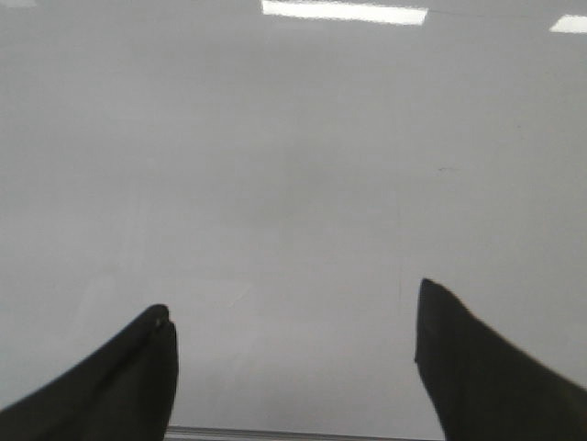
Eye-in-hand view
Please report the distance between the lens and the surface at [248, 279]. 34.2 cm
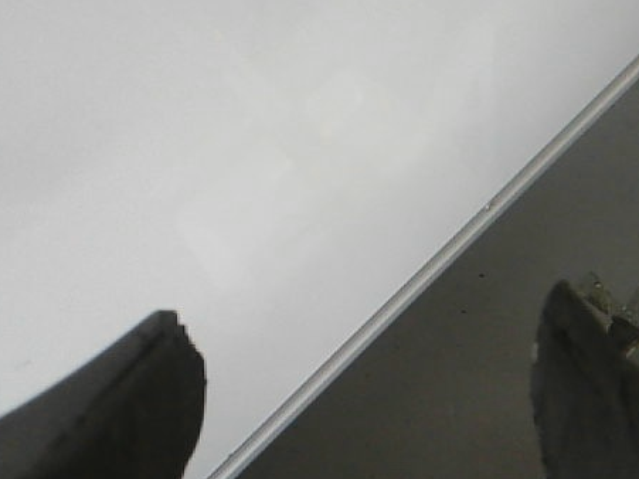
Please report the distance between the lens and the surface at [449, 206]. 46.2 cm
